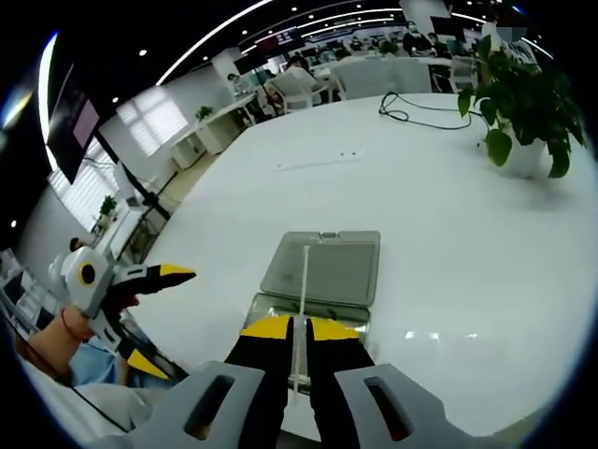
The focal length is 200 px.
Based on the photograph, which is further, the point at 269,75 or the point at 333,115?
the point at 269,75

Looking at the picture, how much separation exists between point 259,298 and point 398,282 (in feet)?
0.656

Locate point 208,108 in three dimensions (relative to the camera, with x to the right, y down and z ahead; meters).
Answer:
(-2.037, -2.713, 3.490)

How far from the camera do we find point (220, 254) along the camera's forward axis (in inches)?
16.87

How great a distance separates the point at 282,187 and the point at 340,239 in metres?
0.261

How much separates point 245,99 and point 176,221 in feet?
11.580

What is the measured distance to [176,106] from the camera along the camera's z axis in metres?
3.896

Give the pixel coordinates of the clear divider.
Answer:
(303,281)

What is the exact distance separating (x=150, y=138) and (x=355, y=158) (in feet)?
17.606

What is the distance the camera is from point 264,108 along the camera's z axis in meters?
3.600

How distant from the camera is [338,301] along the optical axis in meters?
0.227

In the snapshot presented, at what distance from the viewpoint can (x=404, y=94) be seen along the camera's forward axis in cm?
69.2

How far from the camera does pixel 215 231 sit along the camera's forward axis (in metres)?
0.497

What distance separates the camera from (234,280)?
36.4cm

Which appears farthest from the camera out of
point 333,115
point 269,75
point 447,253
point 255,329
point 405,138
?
point 269,75

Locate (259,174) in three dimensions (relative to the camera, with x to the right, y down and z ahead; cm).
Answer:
(-12.9, -17.4, 60.6)

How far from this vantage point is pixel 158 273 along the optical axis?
0.641 ft

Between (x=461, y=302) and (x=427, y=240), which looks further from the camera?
(x=427, y=240)
